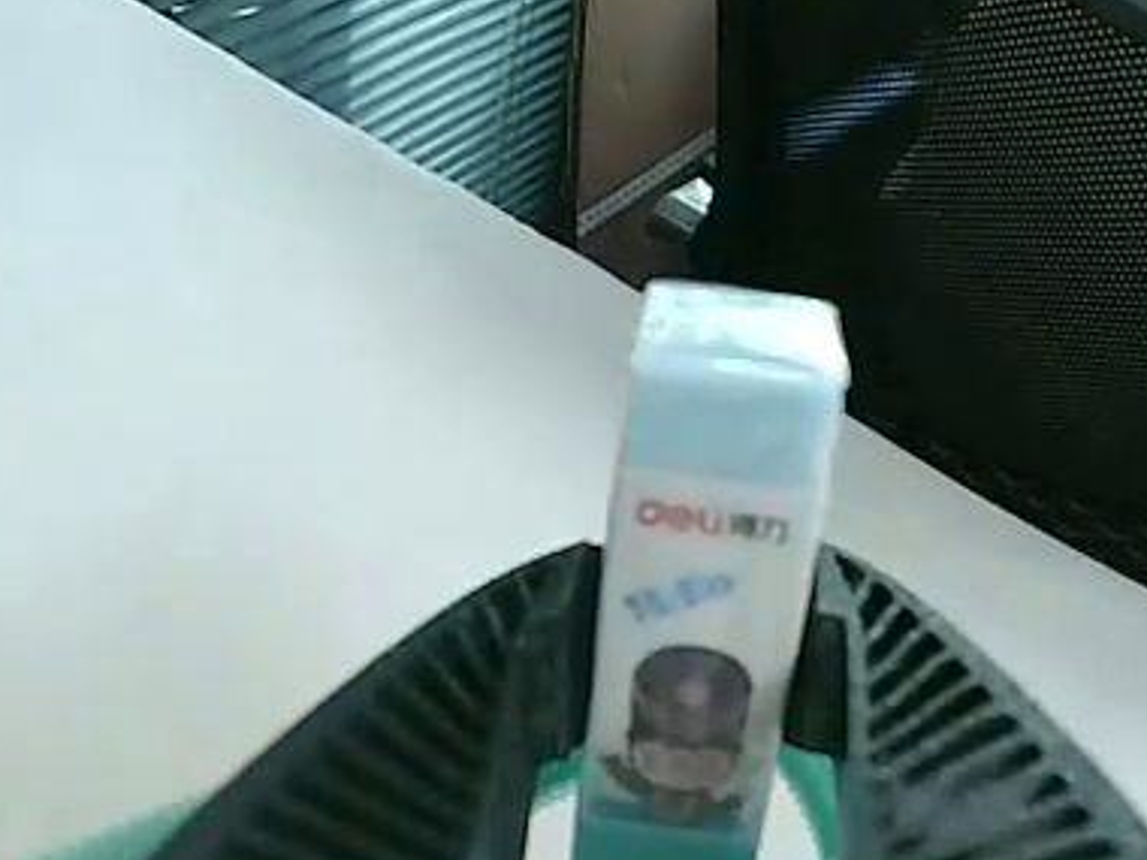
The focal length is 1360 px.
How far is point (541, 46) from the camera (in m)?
1.243
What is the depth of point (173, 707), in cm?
34.9
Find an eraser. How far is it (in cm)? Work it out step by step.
Pixel: (680, 849)
Opposite edges: (598, 612), (798, 641)
Size in the image = sqrt((798 - 598)^2 + (641 - 612)^2) = 202 px
True size: about 1.8 cm
Distance = focal length * true size / size in the image = 1360 * 1.8 / 202 = 12.1 cm
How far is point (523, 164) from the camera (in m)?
1.307
